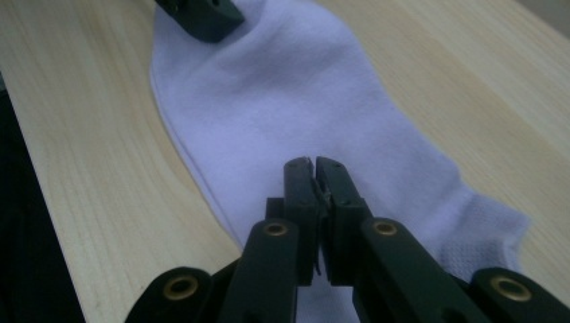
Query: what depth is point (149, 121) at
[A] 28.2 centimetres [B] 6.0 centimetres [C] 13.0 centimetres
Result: [C] 13.0 centimetres
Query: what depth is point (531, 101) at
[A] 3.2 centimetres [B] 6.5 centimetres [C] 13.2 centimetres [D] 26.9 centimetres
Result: [C] 13.2 centimetres
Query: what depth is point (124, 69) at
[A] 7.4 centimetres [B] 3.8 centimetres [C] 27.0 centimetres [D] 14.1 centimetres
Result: [D] 14.1 centimetres
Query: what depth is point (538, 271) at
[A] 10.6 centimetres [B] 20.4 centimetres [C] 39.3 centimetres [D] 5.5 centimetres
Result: [A] 10.6 centimetres
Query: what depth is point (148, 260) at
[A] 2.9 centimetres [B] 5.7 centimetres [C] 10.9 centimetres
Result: [C] 10.9 centimetres
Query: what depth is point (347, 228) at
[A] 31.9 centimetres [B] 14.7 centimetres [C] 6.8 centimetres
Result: [C] 6.8 centimetres
